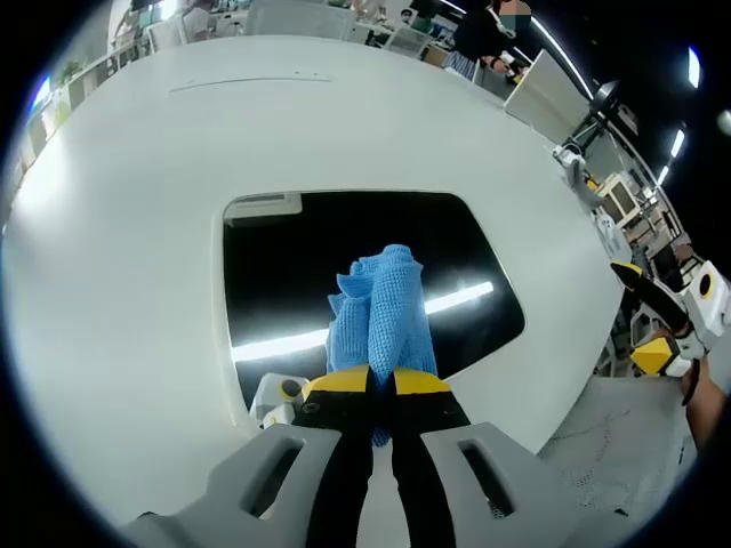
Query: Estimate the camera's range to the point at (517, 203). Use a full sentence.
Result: The distance from the camera to the point at (517, 203) is 31.7cm.
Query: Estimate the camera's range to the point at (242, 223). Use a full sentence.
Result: The distance from the camera to the point at (242, 223) is 15.1cm.
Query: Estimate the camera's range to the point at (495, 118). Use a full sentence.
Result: The distance from the camera to the point at (495, 118) is 58.7cm.
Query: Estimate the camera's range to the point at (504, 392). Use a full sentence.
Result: The distance from the camera to the point at (504, 392) is 16.0cm.
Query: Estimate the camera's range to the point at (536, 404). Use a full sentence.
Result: The distance from the camera to the point at (536, 404) is 16.1cm.
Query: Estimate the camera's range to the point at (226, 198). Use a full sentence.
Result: The distance from the camera to the point at (226, 198) is 15.7cm.
